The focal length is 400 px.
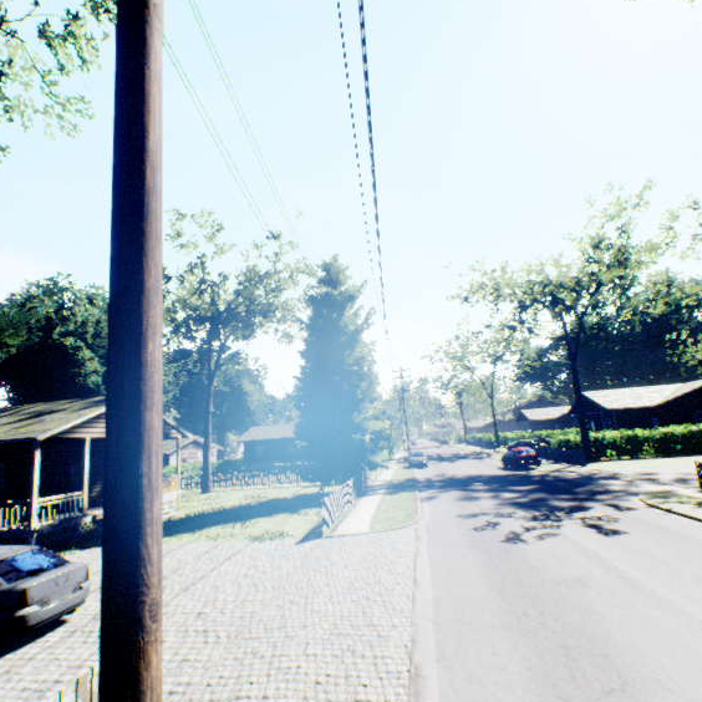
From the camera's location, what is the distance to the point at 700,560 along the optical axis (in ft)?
30.6

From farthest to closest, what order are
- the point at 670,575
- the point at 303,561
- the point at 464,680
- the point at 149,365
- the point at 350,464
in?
the point at 350,464 > the point at 303,561 > the point at 670,575 > the point at 464,680 > the point at 149,365

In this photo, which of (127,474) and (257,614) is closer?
(127,474)

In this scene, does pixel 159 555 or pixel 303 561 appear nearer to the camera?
pixel 159 555

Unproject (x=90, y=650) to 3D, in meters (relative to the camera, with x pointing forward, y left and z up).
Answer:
(6.94, 4.79, -5.51)

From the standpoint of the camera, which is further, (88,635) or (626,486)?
(626,486)

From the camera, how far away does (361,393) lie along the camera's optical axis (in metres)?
27.0

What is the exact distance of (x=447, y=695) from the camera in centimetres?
507

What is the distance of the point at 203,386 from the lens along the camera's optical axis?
70.5 meters

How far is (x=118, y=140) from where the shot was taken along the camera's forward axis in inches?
81.1

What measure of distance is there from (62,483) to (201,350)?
13397 mm

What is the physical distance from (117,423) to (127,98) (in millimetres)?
1667

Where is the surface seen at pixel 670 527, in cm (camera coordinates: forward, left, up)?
(1238, -993, -552)

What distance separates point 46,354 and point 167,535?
40.7 metres

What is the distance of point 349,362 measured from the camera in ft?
90.7

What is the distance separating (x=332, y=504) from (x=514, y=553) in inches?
303

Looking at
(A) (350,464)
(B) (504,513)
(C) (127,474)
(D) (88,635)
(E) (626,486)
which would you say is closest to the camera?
(C) (127,474)

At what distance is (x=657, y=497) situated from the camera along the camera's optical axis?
54.2 ft

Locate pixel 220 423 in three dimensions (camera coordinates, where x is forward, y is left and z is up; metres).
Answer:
(76.50, 25.45, -14.39)

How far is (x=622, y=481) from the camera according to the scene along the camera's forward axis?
71.6 ft

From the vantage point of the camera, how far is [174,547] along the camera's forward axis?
14.3m

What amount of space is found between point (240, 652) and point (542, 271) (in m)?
44.4

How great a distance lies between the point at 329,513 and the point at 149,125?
15.4 metres
